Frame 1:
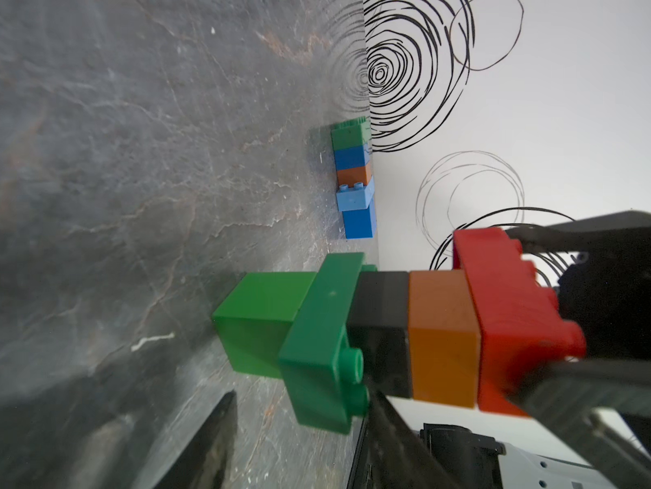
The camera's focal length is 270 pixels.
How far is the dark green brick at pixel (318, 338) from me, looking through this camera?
88 mm
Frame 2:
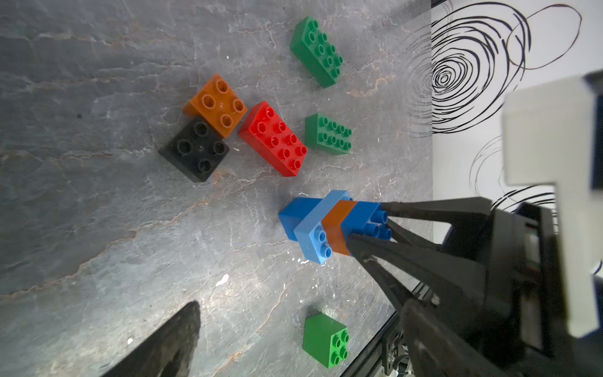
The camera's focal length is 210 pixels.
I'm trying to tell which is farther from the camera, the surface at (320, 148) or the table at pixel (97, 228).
The surface at (320, 148)
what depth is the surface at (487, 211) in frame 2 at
132 mm
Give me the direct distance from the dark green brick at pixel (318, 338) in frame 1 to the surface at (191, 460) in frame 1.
44 mm
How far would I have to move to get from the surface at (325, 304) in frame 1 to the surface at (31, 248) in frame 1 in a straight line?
83 mm
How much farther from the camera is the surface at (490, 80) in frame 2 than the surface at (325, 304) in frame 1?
453 mm
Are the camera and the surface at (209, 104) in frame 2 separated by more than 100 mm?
Yes
